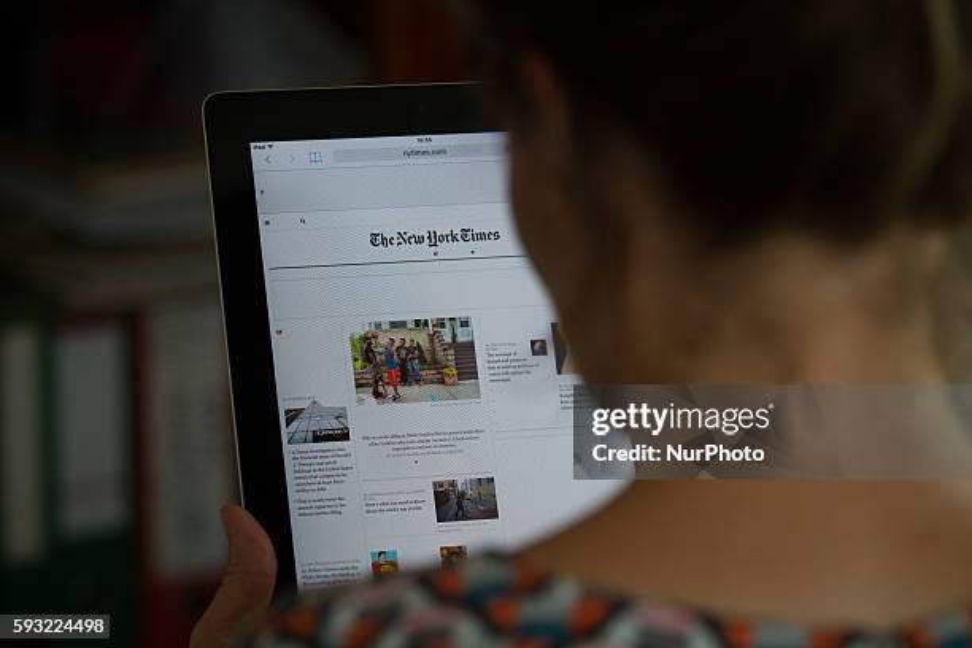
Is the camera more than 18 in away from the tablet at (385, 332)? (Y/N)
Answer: Y
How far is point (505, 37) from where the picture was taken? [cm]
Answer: Around 58.2 cm
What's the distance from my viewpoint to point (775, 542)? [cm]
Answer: Around 57.7 cm
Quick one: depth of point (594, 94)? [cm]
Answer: Around 56.7 cm
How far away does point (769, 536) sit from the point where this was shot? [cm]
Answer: Around 57.9 cm
